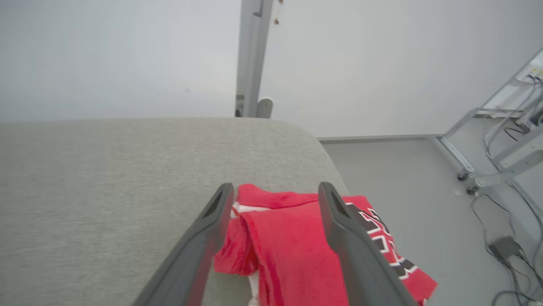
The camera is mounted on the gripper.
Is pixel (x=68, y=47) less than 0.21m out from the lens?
No
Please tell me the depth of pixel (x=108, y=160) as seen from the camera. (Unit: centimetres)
26.1cm
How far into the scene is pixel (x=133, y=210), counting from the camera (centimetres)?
22.3cm
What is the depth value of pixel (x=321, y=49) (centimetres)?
54.4cm
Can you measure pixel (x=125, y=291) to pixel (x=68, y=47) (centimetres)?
37.4cm
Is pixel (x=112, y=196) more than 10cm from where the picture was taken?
Yes
